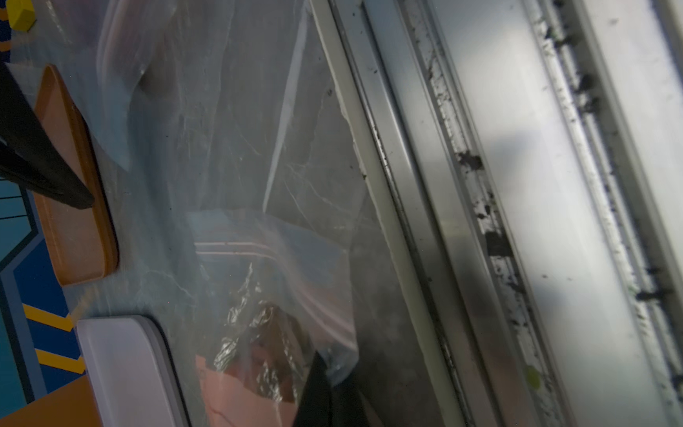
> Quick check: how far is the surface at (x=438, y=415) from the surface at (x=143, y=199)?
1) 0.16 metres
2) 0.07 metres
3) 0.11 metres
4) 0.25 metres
4
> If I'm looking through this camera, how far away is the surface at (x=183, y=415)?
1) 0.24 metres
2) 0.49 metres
1
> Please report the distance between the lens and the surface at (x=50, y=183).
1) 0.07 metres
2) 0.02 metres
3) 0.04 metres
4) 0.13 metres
4
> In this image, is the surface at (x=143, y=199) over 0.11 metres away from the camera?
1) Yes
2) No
1
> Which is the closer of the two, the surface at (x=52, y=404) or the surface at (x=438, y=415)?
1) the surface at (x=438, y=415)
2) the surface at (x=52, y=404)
1
